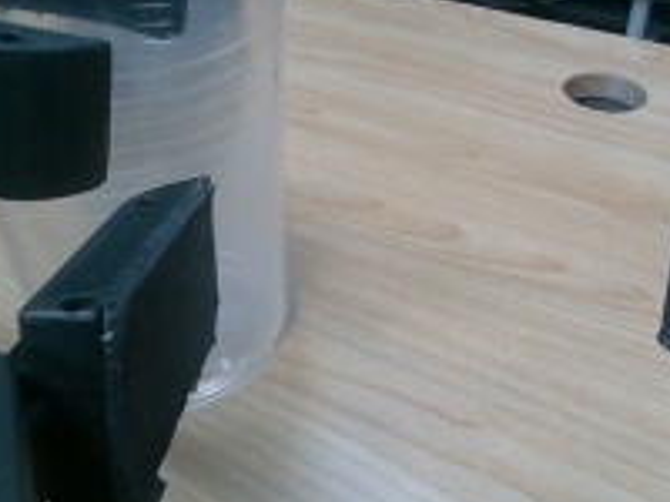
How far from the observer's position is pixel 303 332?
0.296 metres

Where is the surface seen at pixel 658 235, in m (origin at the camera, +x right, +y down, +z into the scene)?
(0.150, -0.007, 0.331)

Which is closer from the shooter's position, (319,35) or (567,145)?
(567,145)

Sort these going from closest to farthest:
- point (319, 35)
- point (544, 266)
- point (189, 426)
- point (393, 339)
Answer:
point (189, 426) < point (393, 339) < point (544, 266) < point (319, 35)

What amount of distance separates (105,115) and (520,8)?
1.967m

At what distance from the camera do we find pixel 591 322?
29.3 centimetres

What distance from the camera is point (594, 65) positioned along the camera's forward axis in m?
0.457

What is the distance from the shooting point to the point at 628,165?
0.374m

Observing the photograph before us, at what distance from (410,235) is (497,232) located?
0.041m

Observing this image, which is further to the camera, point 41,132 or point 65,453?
point 41,132

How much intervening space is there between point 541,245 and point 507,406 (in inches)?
3.63

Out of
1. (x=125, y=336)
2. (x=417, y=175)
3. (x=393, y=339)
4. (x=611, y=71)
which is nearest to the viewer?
(x=125, y=336)

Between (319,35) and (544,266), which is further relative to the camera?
(319,35)

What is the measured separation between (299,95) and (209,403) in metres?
0.227

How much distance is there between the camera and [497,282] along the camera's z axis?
0.313m

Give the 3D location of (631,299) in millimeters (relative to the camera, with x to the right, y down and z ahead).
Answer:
(124, 20, 301)

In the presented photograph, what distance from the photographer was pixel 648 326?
11.36 inches

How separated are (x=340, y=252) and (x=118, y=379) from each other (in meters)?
0.262

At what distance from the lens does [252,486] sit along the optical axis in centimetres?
24.7

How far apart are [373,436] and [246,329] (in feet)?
0.192

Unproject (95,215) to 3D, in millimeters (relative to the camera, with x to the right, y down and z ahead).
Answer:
(-66, -10, 203)

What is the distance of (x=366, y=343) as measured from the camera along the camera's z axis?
29.0 centimetres

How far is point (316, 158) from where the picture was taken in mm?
388
